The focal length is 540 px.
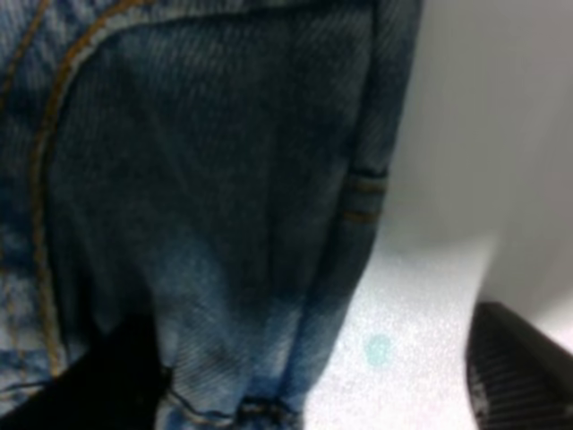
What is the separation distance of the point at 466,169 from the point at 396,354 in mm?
45

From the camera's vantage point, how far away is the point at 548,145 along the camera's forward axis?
3.82 inches

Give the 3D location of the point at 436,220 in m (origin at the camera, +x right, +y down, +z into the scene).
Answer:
(0.029, 0.001, 0.105)

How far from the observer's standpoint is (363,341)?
0.119m

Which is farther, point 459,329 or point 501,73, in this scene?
point 459,329

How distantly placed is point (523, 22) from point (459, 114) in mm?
17

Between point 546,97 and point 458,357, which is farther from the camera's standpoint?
point 458,357

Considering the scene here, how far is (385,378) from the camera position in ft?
0.406

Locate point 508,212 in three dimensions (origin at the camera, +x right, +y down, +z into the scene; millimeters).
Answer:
(42, 0, 103)

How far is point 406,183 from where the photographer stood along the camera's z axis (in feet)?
0.332

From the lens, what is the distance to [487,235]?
0.347 ft

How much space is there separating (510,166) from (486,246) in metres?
0.017

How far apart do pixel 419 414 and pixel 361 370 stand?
0.019 meters

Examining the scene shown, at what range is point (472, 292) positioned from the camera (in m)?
0.112

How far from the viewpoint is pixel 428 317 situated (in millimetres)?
115

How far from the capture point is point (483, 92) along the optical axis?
93 mm

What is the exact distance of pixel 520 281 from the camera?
110 mm

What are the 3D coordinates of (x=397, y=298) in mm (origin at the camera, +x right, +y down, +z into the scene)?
(23, 18, 113)

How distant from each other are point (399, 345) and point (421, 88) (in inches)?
2.23

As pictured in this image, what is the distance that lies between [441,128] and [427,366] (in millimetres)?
55

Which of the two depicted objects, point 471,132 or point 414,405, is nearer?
point 471,132
